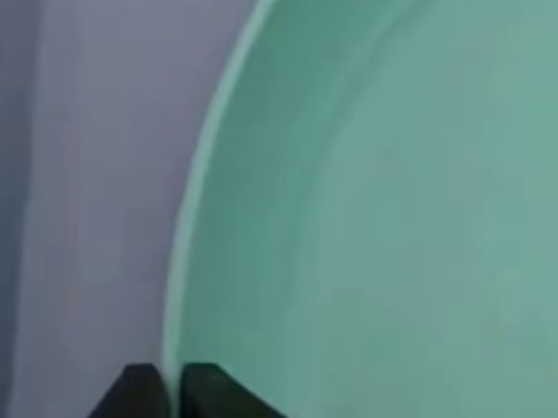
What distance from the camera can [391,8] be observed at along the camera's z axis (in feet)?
0.465

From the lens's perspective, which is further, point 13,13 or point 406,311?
point 13,13

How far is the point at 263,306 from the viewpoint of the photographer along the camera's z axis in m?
0.125

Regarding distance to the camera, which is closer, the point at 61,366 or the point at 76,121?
the point at 61,366

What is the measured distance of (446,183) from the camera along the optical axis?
14.0cm

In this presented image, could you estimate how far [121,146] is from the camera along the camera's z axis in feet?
0.518

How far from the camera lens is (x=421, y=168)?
13.9 cm

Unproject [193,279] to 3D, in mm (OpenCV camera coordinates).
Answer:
(-13, 10, 117)

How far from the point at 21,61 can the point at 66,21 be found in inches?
0.55

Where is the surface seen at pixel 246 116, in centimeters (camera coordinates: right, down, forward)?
(-0.6, -1.4, 12.6)

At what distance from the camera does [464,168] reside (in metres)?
0.141

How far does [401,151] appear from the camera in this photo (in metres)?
0.139

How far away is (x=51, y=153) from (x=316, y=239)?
2.31 inches

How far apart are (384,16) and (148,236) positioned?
0.055m

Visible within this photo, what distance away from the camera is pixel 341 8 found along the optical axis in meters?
0.136

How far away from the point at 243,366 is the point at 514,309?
0.045 metres

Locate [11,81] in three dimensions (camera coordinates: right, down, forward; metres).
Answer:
(-0.055, -0.027, 0.161)

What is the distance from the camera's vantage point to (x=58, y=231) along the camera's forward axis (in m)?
0.150

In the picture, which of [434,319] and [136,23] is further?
[136,23]
